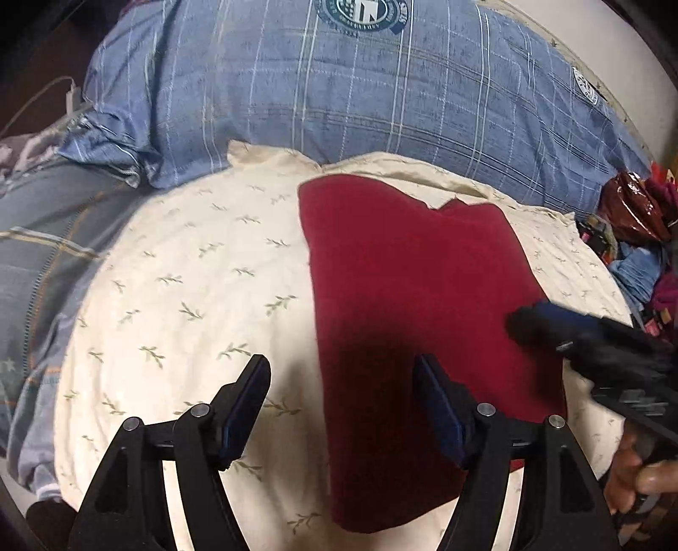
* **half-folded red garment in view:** 1
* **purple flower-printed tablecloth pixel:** Not in view
